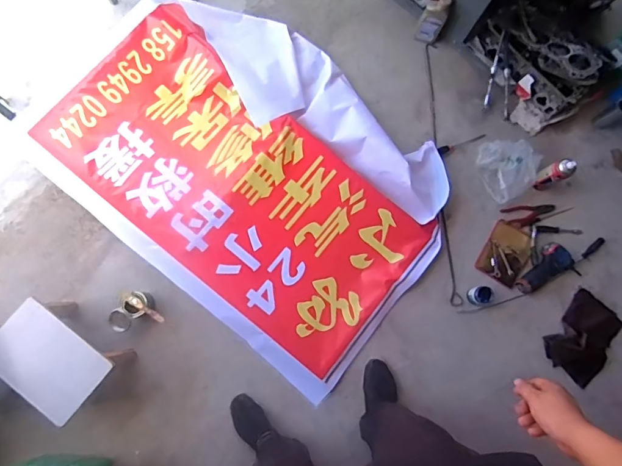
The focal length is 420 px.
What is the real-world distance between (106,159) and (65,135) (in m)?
0.140

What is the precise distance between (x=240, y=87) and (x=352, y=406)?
1.067 metres

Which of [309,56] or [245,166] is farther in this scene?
[309,56]

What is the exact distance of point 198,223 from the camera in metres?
1.283

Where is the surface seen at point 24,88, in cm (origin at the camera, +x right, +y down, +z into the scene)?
(-104.3, -52.7, 151.4)

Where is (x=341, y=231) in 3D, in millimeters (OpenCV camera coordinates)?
(100, -5, 1360)

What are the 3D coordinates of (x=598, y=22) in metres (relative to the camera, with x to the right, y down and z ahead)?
(0.996, -0.728, 1.443)

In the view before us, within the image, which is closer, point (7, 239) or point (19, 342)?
point (19, 342)

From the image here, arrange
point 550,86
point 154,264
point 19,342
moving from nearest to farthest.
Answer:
1. point 19,342
2. point 154,264
3. point 550,86

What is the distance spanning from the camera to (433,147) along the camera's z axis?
1385mm

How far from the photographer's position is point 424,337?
1330 millimetres

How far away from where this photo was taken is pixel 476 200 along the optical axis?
1.451m

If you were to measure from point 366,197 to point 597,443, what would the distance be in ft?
3.102

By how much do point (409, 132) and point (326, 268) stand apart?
58.3cm

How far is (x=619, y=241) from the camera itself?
145.7 centimetres

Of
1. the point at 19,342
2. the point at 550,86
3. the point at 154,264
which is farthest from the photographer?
the point at 550,86

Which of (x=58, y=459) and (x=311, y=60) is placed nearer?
(x=58, y=459)

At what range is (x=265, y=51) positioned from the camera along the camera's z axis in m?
1.399

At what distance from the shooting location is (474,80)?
58.34 inches

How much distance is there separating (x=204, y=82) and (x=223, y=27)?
0.217 meters

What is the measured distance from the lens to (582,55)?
1366 millimetres

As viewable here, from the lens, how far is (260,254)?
4.343 feet

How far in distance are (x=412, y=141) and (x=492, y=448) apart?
100.6 cm
